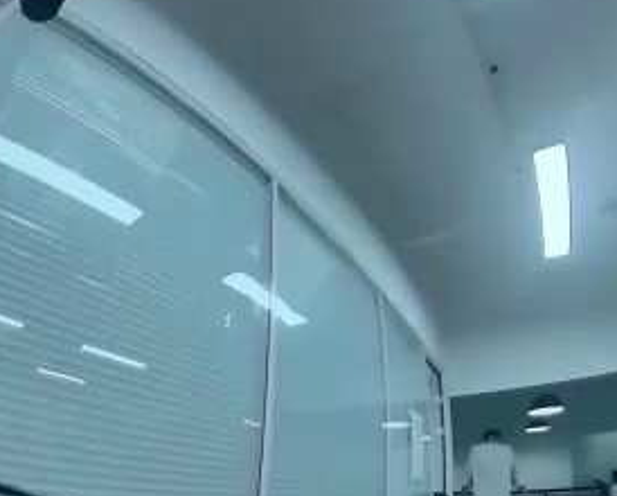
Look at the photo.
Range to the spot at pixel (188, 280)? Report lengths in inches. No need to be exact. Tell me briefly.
Relative to the camera, the spot at pixel (188, 280) sits at a depth of 34 inches.
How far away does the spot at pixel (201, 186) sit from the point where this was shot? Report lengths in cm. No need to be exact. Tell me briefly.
Along the camera's viewing axis, the spot at pixel (201, 186) is 108 centimeters out.
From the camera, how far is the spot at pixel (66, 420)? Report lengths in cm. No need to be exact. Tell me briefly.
The distance from the camera to the spot at pixel (66, 420) is 45 centimeters.
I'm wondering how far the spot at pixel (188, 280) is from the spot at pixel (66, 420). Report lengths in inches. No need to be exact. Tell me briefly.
Going straight from the spot at pixel (66, 420) to the spot at pixel (188, 280) covers 19 inches.
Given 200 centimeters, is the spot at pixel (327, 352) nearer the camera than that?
Yes.
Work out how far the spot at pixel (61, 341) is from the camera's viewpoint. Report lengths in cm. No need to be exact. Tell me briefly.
From the viewpoint of this photo, the spot at pixel (61, 341) is 51 centimeters away.
